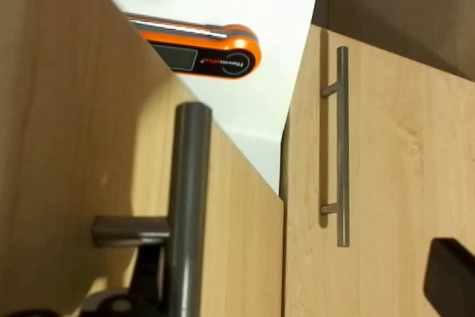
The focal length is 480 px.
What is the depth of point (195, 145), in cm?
15.6
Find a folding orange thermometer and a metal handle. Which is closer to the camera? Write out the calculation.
Folding orange thermometer: pixel (214, 51), depth ≈ 36.2 cm
Metal handle: pixel (338, 87), depth ≈ 49.9 cm
Compare the depths: 36.2 < 49.9
Answer: folding orange thermometer
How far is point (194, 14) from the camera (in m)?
0.354
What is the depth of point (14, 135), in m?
0.113
